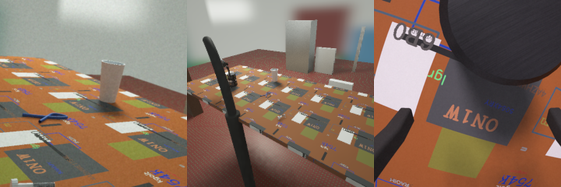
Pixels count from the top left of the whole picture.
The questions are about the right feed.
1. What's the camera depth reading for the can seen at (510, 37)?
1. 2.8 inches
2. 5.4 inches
1.
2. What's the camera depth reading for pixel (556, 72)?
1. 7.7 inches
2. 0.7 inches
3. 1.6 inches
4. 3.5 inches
1.
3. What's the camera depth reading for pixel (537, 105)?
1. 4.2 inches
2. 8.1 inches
2.
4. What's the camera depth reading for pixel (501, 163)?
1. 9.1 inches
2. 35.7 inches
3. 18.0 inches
1.
